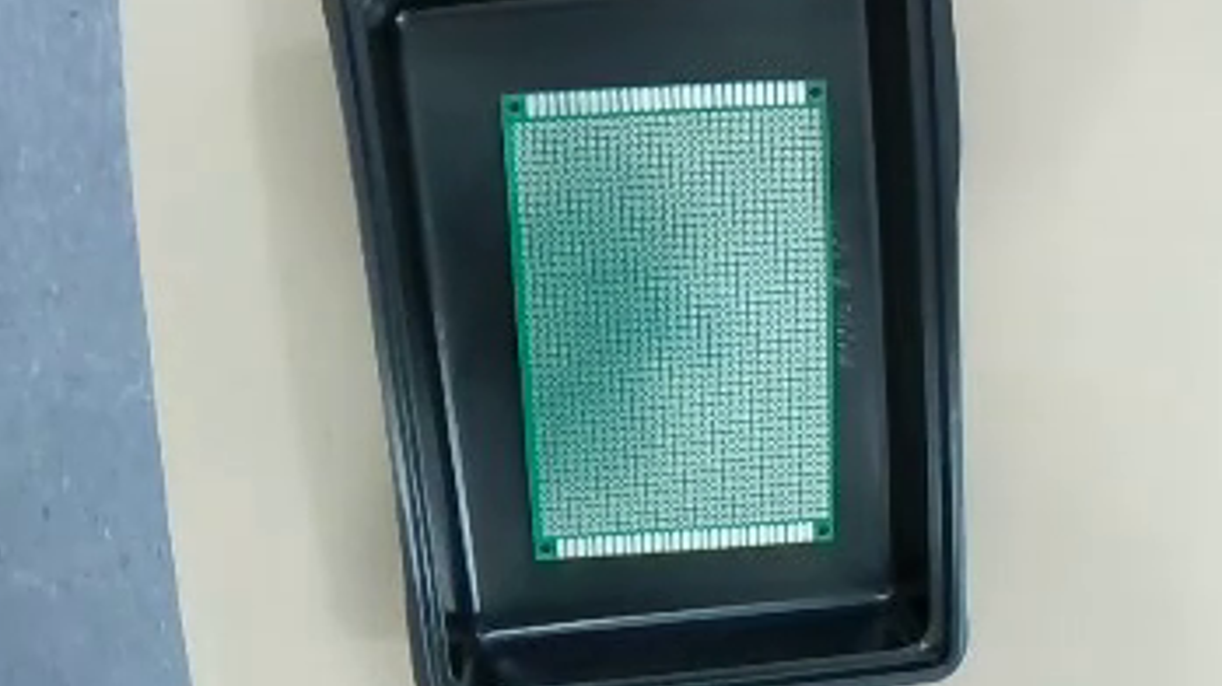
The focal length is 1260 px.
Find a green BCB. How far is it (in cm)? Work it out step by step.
Pixel: (674, 327)
Edges: (662, 85), (690, 549)
Span in pixels = √((690 - 662)² + (549 - 85)²) = 465 px
True span ≈ 11.9 cm
Depth = focal length × true span / span in pixels = 1260 × 11.9 / 465 = 32.2 cm
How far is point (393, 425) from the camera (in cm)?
28.9
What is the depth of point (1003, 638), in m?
0.34
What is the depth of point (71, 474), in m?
1.25
